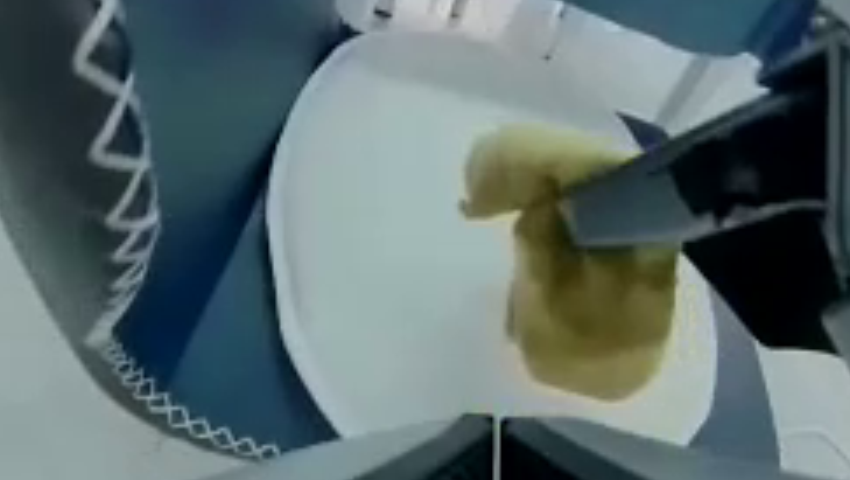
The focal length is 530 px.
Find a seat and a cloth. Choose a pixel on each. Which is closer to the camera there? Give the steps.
Seat: at (393, 296), depth ≈ 29.1 cm
Cloth: at (582, 275), depth ≈ 20.6 cm
Compare the depths: 20.6 < 29.1
Closer: cloth
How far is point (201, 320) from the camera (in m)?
0.244
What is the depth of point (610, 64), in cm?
162.4
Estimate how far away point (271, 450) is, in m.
0.220
